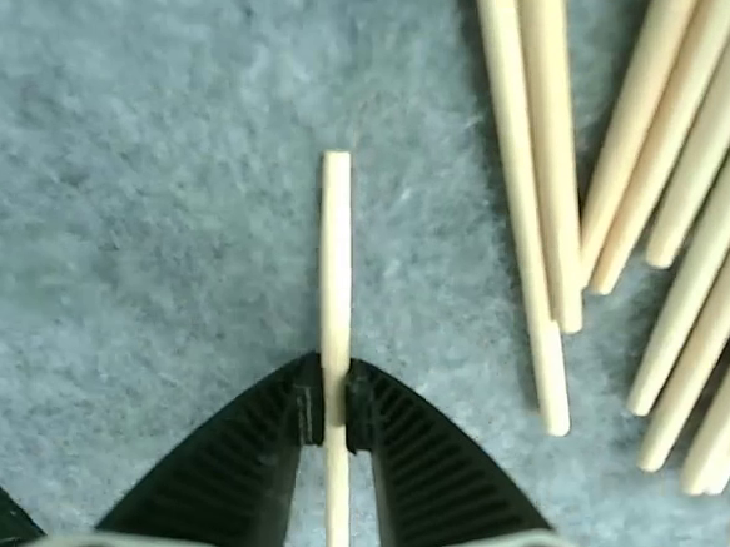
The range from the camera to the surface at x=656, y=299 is 11.0 cm.
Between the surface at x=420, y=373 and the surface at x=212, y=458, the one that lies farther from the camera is the surface at x=420, y=373.
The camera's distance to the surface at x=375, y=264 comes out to 11.1 cm.
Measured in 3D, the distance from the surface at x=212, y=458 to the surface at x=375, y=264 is 4.6 cm.
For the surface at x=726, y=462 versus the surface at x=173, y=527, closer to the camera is the surface at x=173, y=527.
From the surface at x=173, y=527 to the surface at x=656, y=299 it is 9.4 cm.
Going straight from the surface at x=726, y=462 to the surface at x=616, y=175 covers 7.5 cm.
